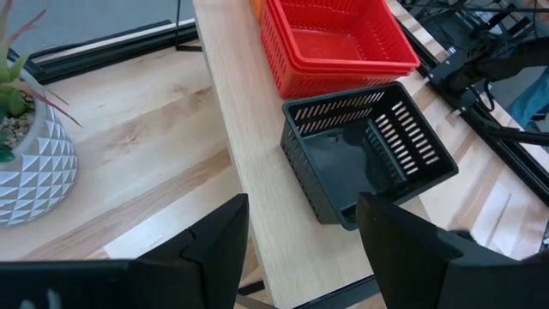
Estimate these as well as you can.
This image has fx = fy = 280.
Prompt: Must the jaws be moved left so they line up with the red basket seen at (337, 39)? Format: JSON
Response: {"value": false}

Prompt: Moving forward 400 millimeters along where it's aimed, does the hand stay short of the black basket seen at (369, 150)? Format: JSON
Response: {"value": false}

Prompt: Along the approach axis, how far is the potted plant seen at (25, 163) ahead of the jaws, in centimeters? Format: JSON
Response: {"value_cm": 11.2}

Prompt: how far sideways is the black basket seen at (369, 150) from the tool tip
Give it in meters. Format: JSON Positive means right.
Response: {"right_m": 0.093}

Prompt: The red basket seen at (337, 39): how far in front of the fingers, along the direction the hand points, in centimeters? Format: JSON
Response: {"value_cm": 29.9}

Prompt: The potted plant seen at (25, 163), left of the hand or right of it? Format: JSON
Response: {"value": "left"}

